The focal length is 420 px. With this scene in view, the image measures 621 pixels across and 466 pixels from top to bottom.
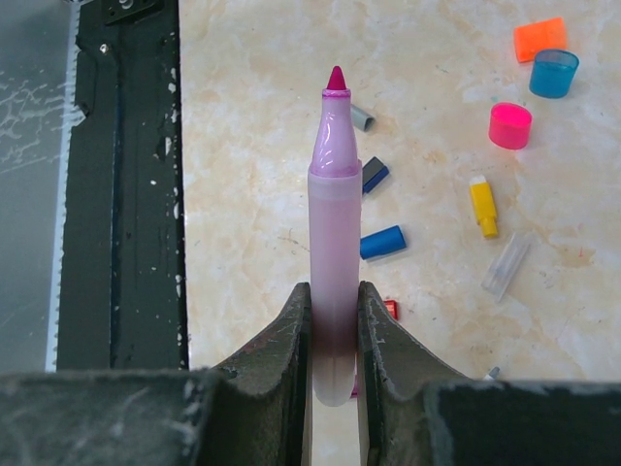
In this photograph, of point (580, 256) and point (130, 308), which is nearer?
point (580, 256)

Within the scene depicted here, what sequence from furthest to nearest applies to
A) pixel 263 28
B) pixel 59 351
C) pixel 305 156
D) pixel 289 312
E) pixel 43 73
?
pixel 43 73 → pixel 263 28 → pixel 59 351 → pixel 305 156 → pixel 289 312

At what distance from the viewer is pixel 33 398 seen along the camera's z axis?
0.035 metres

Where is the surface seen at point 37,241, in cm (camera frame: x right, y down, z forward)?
(-24.8, 0.8, 40.4)

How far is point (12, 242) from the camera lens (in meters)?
0.415

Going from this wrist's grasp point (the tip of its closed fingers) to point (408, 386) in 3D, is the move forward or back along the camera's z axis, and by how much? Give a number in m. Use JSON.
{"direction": "back", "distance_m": 0.082}

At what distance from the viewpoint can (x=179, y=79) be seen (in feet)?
1.340

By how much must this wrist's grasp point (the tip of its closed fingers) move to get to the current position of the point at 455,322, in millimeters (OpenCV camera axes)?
(83, 36, 111)

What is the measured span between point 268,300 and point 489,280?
0.155m

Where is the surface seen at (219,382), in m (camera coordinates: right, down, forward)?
(-0.008, 0.014, 0.039)

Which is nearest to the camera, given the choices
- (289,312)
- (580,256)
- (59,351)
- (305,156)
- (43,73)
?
(289,312)

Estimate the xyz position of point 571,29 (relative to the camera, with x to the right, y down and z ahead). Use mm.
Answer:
(187, -146, 282)

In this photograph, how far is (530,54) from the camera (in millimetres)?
280

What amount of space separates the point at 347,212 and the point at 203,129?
30.2 centimetres

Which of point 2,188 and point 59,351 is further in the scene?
point 2,188

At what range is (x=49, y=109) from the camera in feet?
1.478

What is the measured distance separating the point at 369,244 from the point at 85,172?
0.929 ft

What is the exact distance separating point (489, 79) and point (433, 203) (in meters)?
0.103

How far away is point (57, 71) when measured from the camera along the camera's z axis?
1.518 feet

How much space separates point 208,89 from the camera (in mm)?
390

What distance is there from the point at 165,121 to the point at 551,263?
0.340 metres

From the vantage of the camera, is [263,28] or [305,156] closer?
[305,156]

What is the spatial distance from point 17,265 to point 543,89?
46.2 cm

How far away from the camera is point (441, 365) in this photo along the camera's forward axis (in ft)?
0.254

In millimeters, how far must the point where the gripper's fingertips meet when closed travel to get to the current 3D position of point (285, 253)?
171

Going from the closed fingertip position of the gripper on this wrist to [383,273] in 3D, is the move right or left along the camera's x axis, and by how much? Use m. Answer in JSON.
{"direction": "right", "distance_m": 0.041}

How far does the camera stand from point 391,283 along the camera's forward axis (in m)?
0.282
